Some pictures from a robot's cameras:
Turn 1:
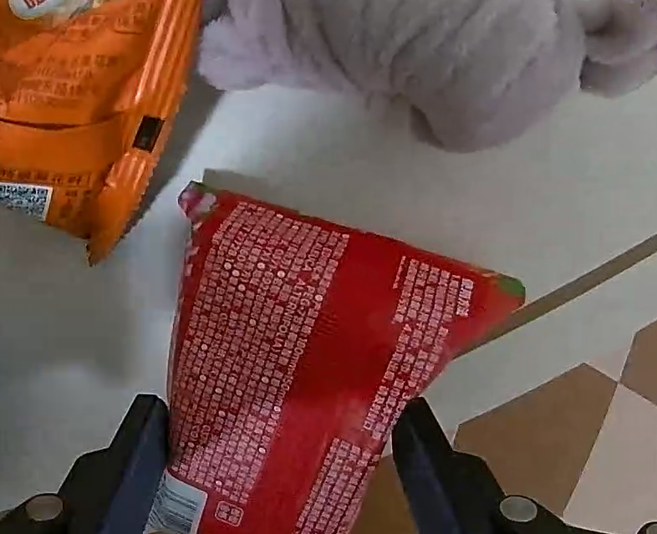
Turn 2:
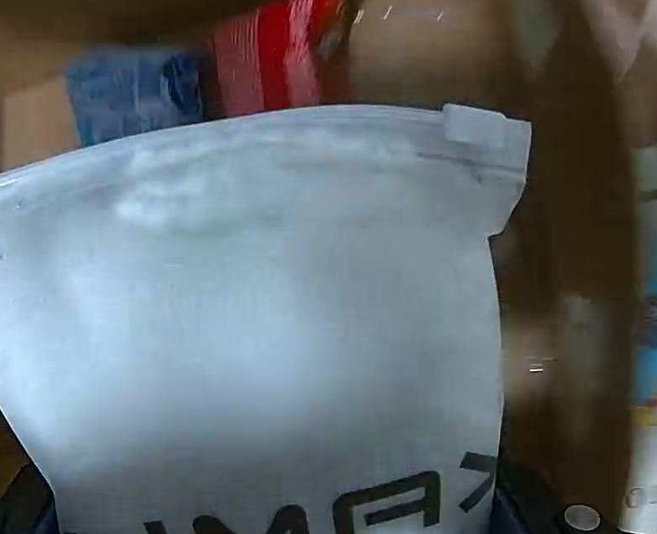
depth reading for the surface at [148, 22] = 0.248 m
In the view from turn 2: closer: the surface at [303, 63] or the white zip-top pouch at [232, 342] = The white zip-top pouch at [232, 342]
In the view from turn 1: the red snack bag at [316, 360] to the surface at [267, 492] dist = 0.032 m
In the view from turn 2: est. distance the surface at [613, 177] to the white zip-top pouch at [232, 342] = 0.117 m
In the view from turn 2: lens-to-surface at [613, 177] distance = 0.131 m
